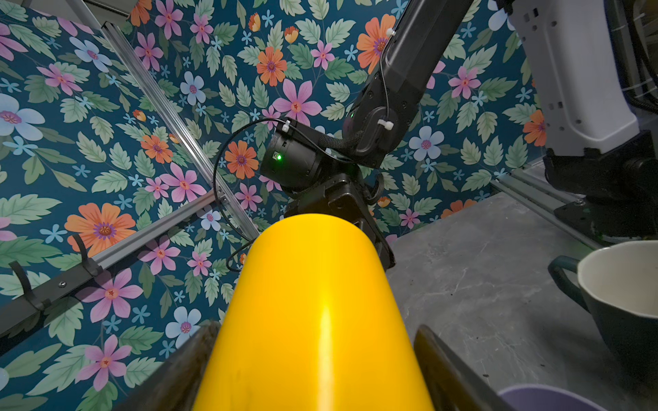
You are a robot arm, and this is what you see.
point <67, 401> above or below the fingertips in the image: below
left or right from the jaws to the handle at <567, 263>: right
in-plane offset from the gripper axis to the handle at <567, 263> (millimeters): right: 275, down: 73
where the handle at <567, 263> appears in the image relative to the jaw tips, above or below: above
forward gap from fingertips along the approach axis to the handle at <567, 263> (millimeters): 132
